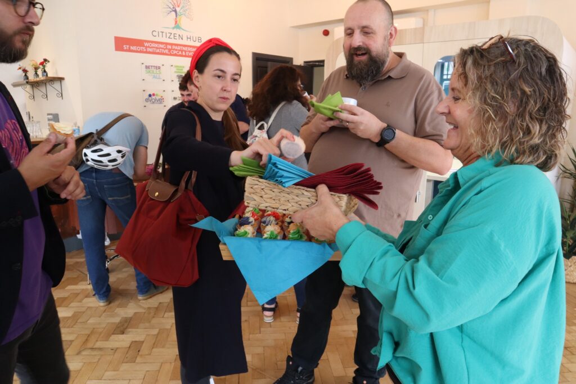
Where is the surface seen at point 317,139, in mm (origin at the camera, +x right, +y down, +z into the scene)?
(148, -262, 1967)

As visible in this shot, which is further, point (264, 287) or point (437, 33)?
point (437, 33)

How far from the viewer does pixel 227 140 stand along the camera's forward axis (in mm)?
1688

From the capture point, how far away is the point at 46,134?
5.59m

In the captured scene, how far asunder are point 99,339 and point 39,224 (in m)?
1.77

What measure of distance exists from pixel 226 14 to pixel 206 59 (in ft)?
17.6

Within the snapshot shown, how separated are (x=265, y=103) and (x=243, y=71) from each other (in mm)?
4447

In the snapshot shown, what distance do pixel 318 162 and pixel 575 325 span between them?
2.56 metres

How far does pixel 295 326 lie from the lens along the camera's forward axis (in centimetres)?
285

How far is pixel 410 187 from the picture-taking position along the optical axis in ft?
5.98

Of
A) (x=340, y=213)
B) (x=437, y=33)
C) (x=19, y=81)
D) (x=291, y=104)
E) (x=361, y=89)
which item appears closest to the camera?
(x=340, y=213)

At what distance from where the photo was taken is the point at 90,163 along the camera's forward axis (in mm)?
2764

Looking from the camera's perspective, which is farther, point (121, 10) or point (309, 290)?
point (121, 10)

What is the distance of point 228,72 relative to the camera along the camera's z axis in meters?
1.57

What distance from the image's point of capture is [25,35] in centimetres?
107

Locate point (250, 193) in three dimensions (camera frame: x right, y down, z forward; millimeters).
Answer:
(-114, 5, 1177)

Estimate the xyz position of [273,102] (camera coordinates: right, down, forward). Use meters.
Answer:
(-0.10, -0.63, 2.73)

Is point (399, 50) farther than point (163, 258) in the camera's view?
Yes

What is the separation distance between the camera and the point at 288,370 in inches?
82.8

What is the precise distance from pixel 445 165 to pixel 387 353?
0.99 meters

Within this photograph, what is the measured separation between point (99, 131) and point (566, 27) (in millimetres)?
5473

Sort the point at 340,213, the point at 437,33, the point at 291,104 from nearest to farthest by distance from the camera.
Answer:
the point at 340,213 → the point at 291,104 → the point at 437,33

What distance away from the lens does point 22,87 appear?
6.79 m
